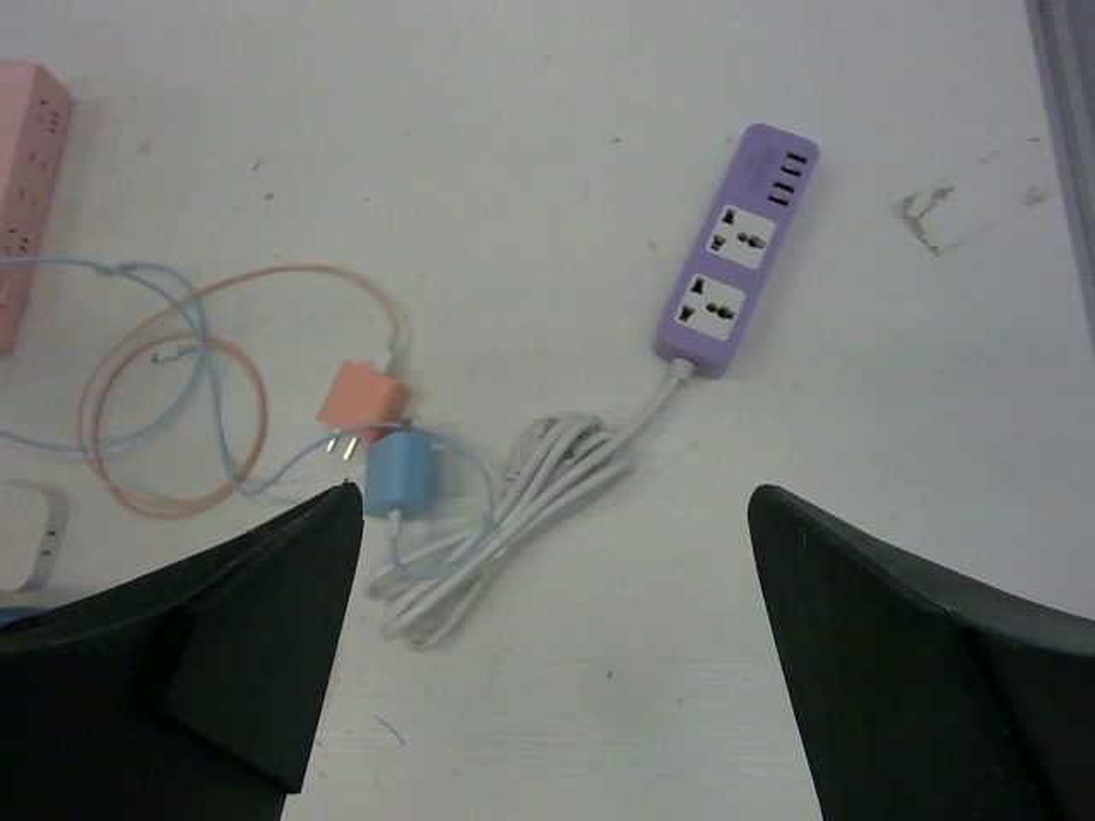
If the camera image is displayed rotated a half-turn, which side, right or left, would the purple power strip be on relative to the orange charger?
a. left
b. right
a

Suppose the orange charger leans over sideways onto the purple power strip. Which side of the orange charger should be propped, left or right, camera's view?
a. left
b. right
b

